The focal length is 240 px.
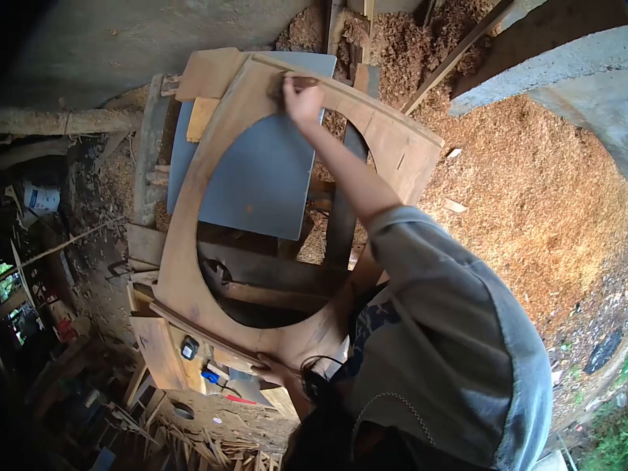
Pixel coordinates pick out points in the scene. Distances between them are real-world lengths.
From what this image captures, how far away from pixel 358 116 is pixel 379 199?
26.5cm

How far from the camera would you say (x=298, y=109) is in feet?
1.235

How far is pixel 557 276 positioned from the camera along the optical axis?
1.087 m

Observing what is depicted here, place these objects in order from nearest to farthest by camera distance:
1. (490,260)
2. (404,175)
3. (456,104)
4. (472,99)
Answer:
1. (404,175)
2. (472,99)
3. (456,104)
4. (490,260)

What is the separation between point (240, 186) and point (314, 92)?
268 mm

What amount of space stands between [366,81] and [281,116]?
0.704 feet

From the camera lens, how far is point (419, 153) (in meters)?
0.490

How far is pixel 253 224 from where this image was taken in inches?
22.30

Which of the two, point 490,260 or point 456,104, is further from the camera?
point 490,260

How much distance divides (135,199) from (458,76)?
3.655 ft

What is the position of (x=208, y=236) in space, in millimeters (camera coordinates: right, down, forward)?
(-328, 3, 694)

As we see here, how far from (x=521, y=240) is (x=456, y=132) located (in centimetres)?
83.3

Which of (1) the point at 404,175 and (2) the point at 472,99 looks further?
(2) the point at 472,99

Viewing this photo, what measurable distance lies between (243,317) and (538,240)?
1.692 m

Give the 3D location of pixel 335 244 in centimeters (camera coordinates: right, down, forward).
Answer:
(5.3, 2.1, 58.8)

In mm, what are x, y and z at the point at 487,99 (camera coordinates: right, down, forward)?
(515, -428, 504)

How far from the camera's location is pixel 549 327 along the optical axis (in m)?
1.192

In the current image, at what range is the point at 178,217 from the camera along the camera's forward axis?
0.510m

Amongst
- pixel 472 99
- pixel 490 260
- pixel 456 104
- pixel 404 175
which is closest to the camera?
pixel 404 175

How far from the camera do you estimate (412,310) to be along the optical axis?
8.43 inches

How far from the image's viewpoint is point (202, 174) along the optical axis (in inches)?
19.43

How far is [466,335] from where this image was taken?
0.140 m

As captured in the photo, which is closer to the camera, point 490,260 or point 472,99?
point 472,99
